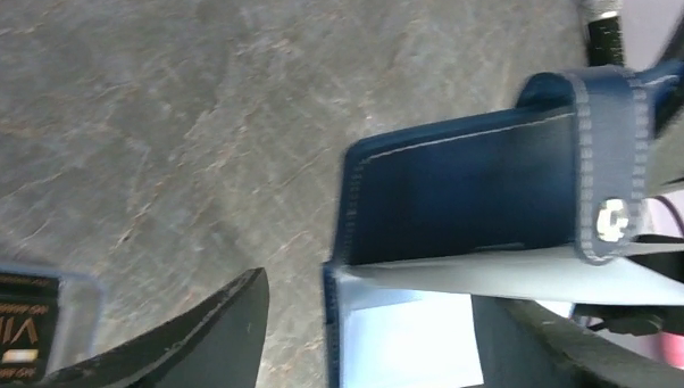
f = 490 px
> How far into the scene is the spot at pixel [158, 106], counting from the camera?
275 millimetres
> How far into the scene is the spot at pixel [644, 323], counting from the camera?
406 millimetres
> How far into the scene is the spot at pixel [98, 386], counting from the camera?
67 millimetres
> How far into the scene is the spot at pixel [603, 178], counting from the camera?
97 millimetres
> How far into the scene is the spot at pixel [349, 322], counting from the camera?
163 millimetres
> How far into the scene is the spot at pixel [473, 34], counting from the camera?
459 millimetres
